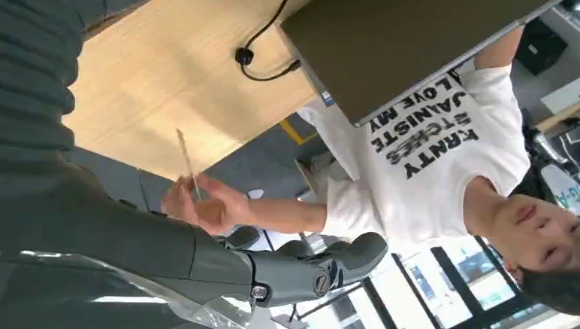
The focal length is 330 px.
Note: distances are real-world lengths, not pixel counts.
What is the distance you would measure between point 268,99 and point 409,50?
32.8 centimetres

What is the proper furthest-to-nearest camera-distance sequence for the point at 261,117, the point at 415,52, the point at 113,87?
1. the point at 261,117
2. the point at 113,87
3. the point at 415,52

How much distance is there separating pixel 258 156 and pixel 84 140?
6.633 feet

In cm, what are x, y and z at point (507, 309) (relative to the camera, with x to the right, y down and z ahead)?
(284.2, 189.6, 419.9)

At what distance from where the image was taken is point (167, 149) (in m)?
0.54

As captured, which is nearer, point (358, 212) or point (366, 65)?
point (366, 65)

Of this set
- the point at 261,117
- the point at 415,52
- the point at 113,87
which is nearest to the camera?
the point at 415,52

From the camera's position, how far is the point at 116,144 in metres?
0.48

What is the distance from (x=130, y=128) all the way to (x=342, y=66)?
1.073ft

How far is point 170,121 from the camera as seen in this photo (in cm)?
48.8

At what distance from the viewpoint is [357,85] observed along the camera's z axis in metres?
0.26

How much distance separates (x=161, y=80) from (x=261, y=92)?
0.541ft

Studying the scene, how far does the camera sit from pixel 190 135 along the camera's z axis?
537 millimetres

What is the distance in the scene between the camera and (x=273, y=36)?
43.9 centimetres

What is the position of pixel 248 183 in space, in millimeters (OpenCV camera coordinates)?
(-352, 158, 2751)

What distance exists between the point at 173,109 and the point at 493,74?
670mm

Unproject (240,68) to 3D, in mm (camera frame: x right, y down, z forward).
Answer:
(-70, -137, 463)

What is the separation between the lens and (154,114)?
461 millimetres

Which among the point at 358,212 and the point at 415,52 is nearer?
the point at 415,52

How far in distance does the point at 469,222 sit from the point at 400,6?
0.56 m

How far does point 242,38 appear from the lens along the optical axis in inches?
16.48

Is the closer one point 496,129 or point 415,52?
point 415,52

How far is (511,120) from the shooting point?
2.364 feet
